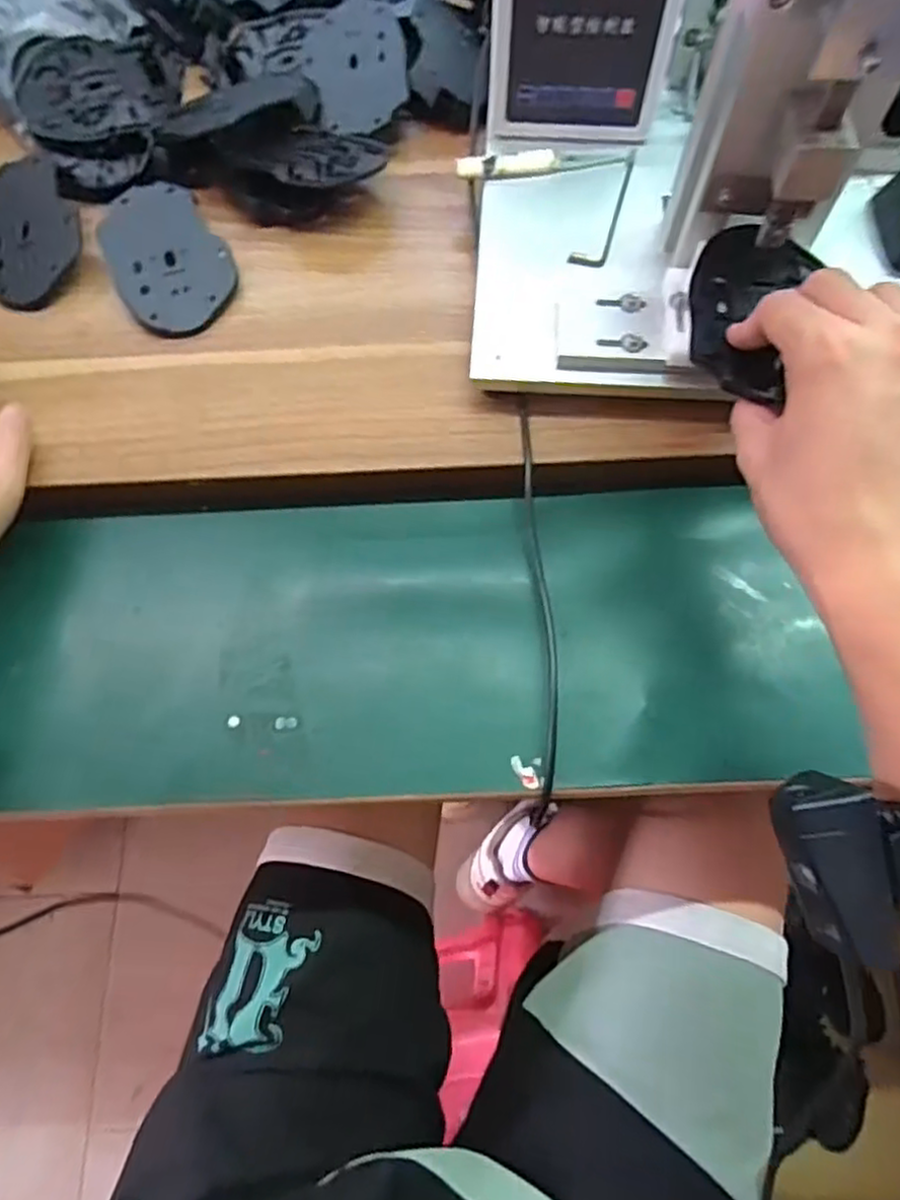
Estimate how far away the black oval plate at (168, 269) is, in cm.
44.4
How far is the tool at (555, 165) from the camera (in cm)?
44.7
